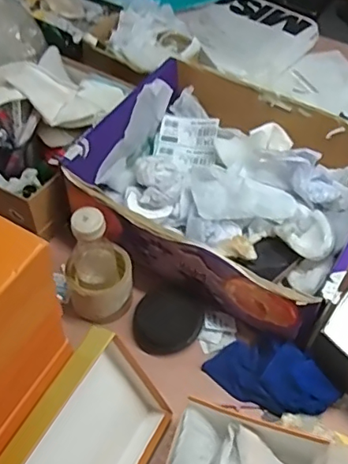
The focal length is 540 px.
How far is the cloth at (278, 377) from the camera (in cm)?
68.5
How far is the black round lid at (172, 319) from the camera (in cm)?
74.8
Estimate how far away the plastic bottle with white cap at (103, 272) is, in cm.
69.7
